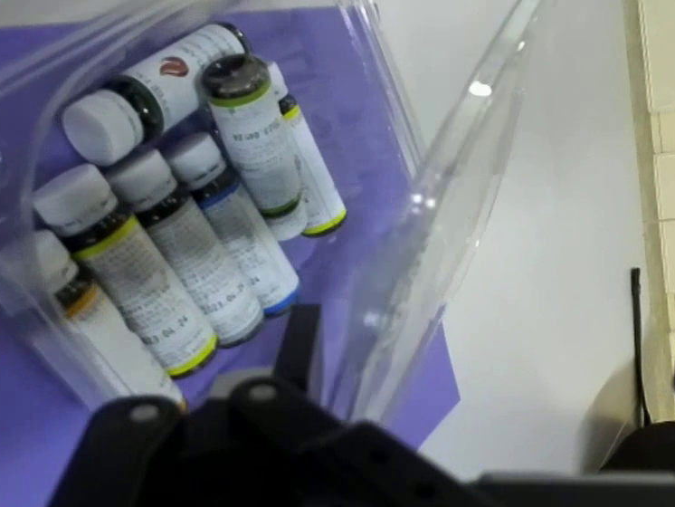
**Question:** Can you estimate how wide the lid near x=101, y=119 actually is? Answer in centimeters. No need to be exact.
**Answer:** around 2 centimeters

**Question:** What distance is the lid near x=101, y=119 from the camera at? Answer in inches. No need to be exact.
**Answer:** around 8 inches

